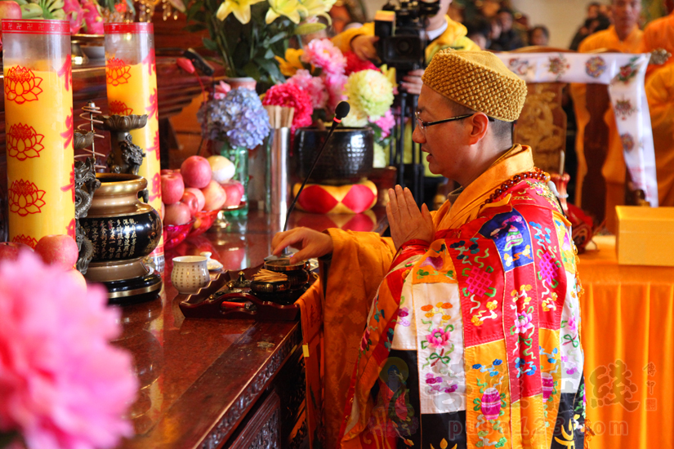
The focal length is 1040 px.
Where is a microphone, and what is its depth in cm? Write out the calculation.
Position in the image: (336, 121)
Edges: (283, 230), (345, 101)
Size in the image = √((345 - 283)² + (230 - 101)²) = 143 px
True size ≈ 37.6 cm
Distance = focal length × true size / size in the image = 1040 × 37.6 / 143 = 273.5 cm
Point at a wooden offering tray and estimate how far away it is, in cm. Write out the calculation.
Position in the image: (242, 300)
Edges: (180, 303), (305, 290)
Size in the image = √((305 - 180)² + (303 - 290)²) = 126 px
True size ≈ 29.9 cm
Distance = focal length × true size / size in the image = 1040 × 29.9 / 126 = 246.8 cm
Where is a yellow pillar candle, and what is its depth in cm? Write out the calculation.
Position in the image: (136, 95)
Edges: (123, 24), (162, 256)
Size in the image = √((162 - 123)² + (256 - 24)²) = 235 px
True size ≈ 61.7 cm
Distance = focal length × true size / size in the image = 1040 × 61.7 / 235 = 273.1 cm
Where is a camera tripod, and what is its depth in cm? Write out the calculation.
Position in the image: (399, 147)
Edges: (401, 91), (417, 205)
Size in the image = √((417 - 401)² + (205 - 91)²) = 115 px
True size ≈ 49.7 cm
Distance = focal length × true size / size in the image = 1040 × 49.7 / 115 = 449.5 cm
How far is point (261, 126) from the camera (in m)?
3.542
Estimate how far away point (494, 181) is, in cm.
252.9
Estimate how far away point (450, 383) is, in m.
2.321
